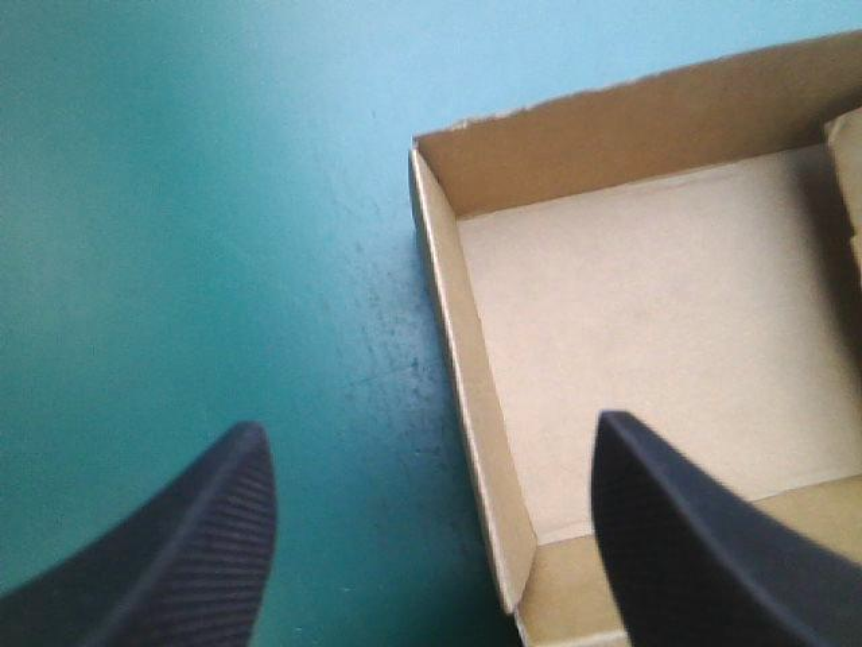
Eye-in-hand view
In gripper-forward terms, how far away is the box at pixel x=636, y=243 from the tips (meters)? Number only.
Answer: 0.245
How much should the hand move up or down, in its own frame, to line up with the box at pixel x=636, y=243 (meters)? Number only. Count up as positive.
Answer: -0.032
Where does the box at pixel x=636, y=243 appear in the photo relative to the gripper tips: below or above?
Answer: above
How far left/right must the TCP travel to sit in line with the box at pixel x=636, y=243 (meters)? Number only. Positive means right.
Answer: 0.114
